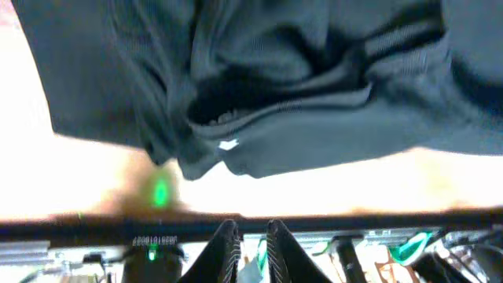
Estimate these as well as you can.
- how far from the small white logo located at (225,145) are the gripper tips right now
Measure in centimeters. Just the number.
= 6.6
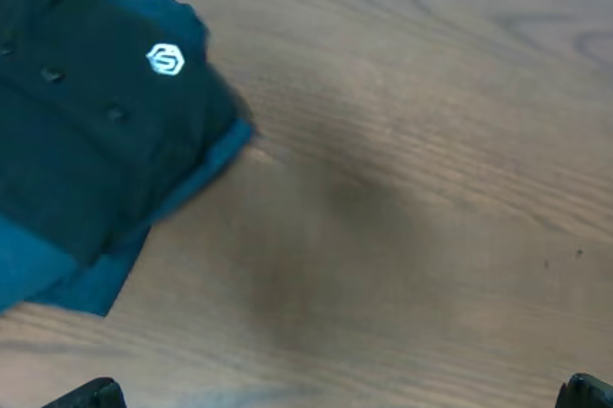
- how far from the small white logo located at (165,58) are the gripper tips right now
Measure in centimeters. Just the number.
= 29.2
